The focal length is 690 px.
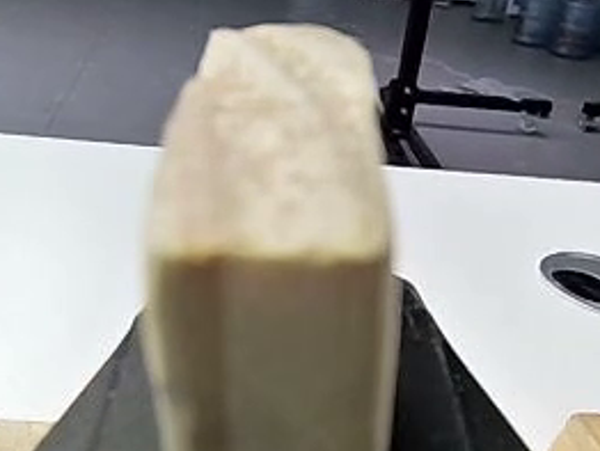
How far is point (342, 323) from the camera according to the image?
1.95 inches

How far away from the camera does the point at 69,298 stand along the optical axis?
0.28m

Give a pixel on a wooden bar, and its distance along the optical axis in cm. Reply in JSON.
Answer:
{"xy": [266, 285], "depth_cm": 4.8}

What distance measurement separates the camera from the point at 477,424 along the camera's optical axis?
0.07 meters

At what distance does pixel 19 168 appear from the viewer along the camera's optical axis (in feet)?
1.24

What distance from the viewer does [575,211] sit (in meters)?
0.42

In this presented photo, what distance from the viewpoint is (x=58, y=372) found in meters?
0.24

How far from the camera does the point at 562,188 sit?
45.2 centimetres

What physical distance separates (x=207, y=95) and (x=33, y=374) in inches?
8.13

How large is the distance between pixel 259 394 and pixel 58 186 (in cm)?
33.9

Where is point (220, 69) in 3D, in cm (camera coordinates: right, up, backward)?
(-0.7, 1.4, -6.3)

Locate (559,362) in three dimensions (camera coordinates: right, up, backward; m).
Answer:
(0.106, -0.056, -0.284)

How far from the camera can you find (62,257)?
0.30 meters
